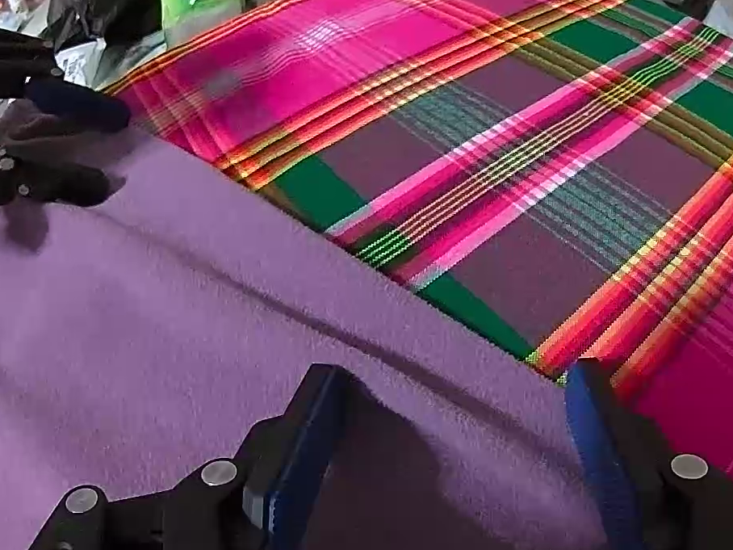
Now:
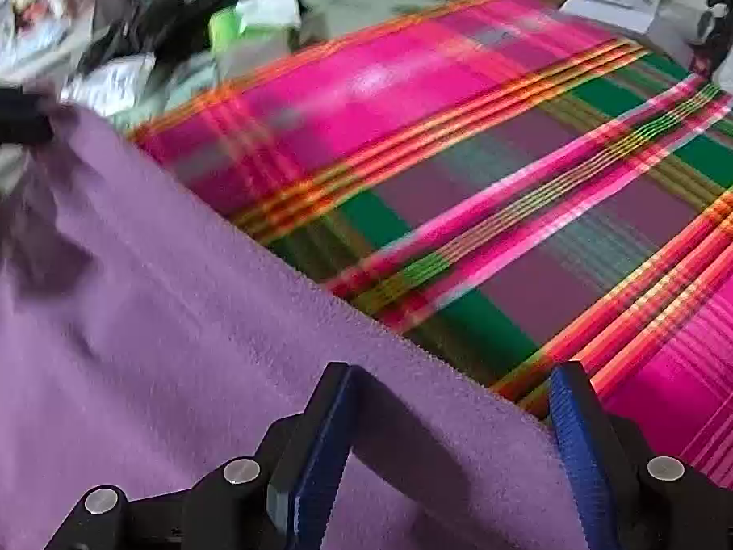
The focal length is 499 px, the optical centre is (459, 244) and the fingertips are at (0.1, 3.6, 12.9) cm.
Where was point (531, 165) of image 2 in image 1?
[510, 118]
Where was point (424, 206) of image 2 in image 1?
[384, 172]
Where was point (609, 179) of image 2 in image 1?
[605, 132]
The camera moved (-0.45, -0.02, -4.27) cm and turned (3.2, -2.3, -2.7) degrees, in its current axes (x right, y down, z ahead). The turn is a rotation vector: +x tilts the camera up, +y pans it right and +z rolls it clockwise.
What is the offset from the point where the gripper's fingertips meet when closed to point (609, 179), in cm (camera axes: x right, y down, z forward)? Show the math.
In image 1: (605, 132)
Lens distortion: small
Without the rotation = (605, 132) rotated by (-3.2, 2.3, 2.7) degrees = (630, 167)
Disparity in x = 630 - 609 = 21 px
Pixels from centre = 630 - 459 = 171 px
Depth = (focal length · move right - pixels from centre · move ahead) / disparity = (499 · (-0.45) - 171 · (-4.27)) / 21 = (-224.55 - (-730.17)) / 21 = 505.62 / 21 = 24.1 cm
Right of the camera ≈ 7.5 cm
Down from the camera ≈ -3.3 cm
Offset = (right, down, depth) - fingertips = (7.5, -3.3, 24.1) - (0.1, 3.6, 12.9) = (7.4, -6.9, 11.2) cm
Is that point where the fingertips would close? no
